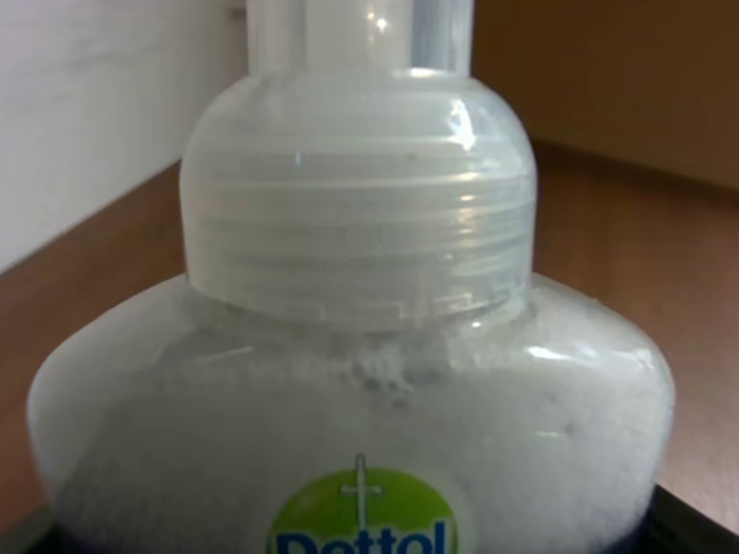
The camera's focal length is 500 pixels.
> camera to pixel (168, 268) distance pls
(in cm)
43.2
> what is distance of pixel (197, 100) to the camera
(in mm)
573
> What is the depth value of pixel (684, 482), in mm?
328
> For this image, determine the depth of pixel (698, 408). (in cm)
37.8
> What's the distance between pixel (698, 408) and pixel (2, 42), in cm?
57.3
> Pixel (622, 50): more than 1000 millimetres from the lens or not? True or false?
false
